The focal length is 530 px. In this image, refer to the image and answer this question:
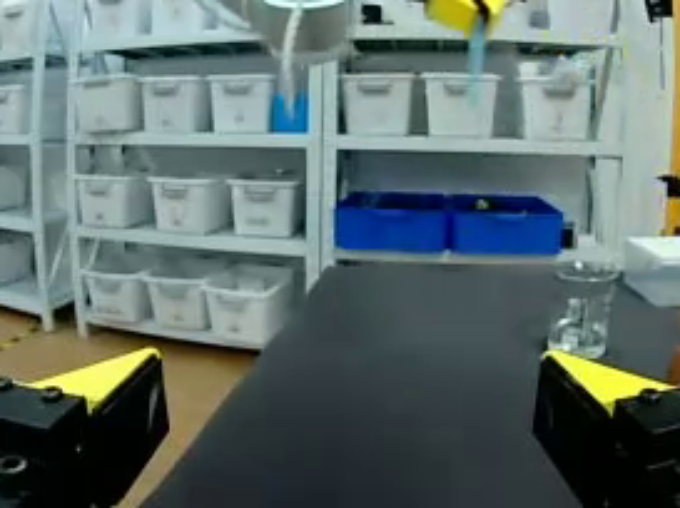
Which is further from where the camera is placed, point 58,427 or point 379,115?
point 379,115

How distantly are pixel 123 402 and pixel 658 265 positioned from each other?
2.096 feet

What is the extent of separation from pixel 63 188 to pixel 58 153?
188mm

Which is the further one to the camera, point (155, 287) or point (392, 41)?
point (155, 287)

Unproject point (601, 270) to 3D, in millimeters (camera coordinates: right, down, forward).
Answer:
(250, 22, 462)

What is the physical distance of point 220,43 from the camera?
1.993 meters

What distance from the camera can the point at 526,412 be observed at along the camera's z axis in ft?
1.215

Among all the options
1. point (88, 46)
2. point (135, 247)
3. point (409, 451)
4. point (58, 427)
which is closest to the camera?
point (58, 427)

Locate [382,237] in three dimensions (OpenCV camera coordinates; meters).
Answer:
(0.154, -0.059, 1.923)

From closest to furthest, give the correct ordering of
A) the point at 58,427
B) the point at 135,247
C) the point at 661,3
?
the point at 58,427, the point at 661,3, the point at 135,247

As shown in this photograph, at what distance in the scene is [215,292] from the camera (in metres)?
2.093

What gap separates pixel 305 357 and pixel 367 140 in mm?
1519

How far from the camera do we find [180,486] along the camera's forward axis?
0.281 m

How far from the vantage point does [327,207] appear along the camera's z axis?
1.984 m

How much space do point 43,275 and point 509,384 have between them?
2.475m

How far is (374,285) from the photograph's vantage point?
28.56 inches

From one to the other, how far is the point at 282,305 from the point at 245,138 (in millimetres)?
714

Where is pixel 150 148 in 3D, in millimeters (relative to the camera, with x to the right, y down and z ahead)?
(-988, -527, 2572)

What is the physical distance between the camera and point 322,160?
1949 millimetres

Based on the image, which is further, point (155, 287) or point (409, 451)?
point (155, 287)

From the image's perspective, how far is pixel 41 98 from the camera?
211.7 cm

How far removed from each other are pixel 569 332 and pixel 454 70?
1.981 meters

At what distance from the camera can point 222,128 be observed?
2.049m
